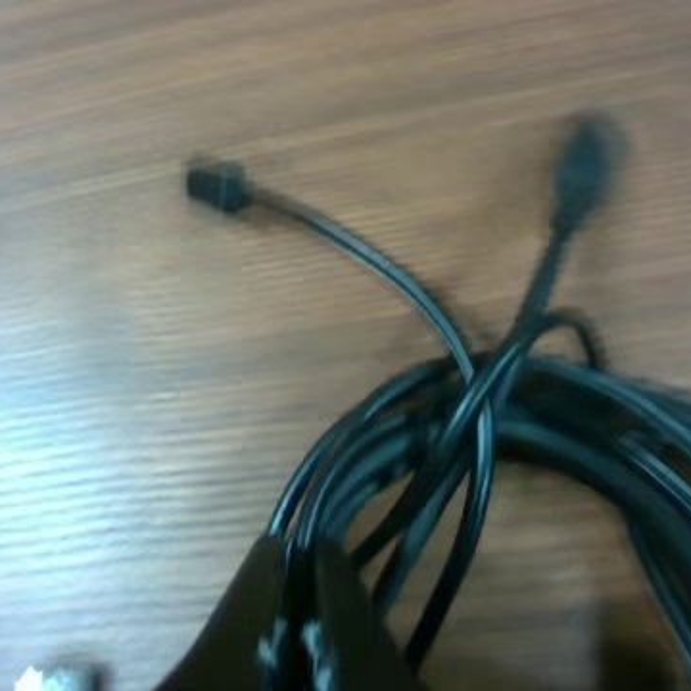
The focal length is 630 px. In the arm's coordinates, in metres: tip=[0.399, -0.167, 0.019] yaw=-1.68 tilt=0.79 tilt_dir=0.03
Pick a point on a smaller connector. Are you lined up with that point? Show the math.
Smaller connector: pixel (215, 181)
Where the gripper would land, going straight down: (319, 564)
Error right in the picture ~ -0.025 m
Error up in the picture ~ 0.087 m
Picture right, in the arm's axes = (cos(yaw), sin(yaw)) = (cos(-1.68), sin(-1.68)) = (-0.109, -0.994)
Picture up, in the arm's axes = (-sin(yaw), cos(yaw)) = (0.994, -0.109)
Move = error right * picture right + error up * picture up = -0.025 * (-0.109, -0.994) + 0.087 * (0.994, -0.109) = (0.089, 0.015) m
Target = tip + move = (0.399, -0.167) + (0.089, 0.015) = (0.488, -0.152) m
Distance to move = sqrt(0.089**2 + 0.015**2) = 0.090 m
Lined up (within 0.02 m)? 0.090 >= 0.02, so no
